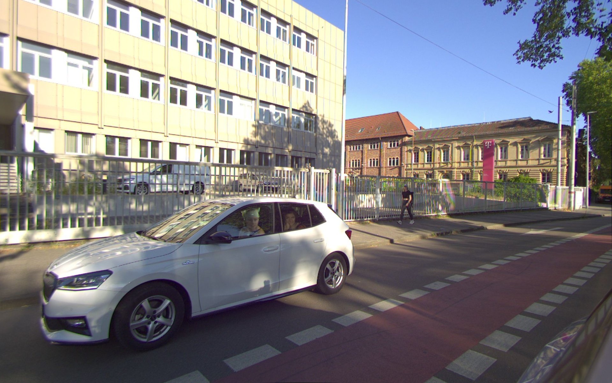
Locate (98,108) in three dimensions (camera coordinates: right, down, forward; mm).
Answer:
(-14635, -5513, 22700)

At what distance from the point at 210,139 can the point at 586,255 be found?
27.1 m

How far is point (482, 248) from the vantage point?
847 centimetres

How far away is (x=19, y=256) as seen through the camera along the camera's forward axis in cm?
607

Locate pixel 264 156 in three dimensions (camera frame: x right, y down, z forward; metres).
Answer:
(-4.65, -3.69, 39.25)

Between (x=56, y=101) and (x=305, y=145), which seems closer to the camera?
(x=56, y=101)

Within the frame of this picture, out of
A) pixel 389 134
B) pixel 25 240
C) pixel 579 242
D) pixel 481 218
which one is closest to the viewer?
pixel 25 240

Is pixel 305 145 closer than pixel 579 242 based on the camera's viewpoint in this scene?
No

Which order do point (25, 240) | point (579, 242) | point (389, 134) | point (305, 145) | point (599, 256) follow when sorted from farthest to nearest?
point (389, 134)
point (305, 145)
point (579, 242)
point (599, 256)
point (25, 240)

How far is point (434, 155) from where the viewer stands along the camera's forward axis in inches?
2260

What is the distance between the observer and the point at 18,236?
670 centimetres

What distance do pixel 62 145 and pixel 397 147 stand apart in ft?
178

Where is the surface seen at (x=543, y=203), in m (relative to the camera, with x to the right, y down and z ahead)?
(18.39, 1.13, 24.11)

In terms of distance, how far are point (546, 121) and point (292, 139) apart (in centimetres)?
3954

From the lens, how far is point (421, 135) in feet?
198

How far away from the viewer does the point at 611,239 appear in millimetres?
9932

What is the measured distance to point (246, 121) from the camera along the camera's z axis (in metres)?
32.0

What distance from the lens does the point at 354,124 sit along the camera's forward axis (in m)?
73.5

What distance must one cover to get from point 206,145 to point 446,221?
72.4 ft

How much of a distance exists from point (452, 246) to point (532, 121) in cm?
5253

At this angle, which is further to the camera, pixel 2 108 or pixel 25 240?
pixel 2 108

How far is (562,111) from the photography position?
35.5 meters

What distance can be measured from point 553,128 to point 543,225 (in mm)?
40510
